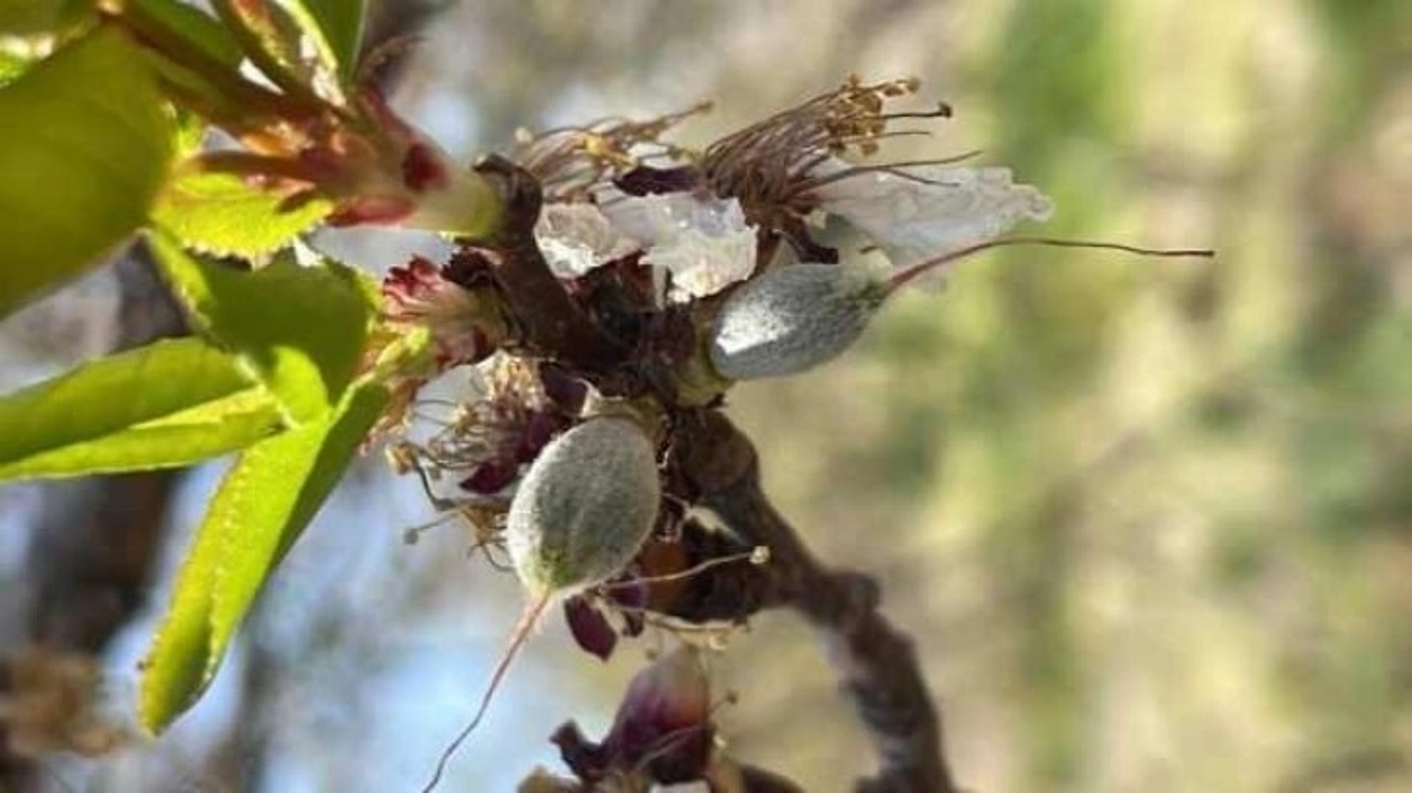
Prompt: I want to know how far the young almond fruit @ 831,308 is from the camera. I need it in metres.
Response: I'd say 0.169 m.

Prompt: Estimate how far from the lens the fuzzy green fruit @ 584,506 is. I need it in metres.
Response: It's about 0.164 m away.

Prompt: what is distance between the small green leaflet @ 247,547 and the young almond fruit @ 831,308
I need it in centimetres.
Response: approx 3.3 cm

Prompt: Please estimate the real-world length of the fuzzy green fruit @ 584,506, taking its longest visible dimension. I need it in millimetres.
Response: That's around 10 mm.

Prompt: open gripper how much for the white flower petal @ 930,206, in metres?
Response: Just about 0.005 m.

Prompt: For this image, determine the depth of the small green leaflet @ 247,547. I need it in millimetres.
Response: Roughly 168 mm.

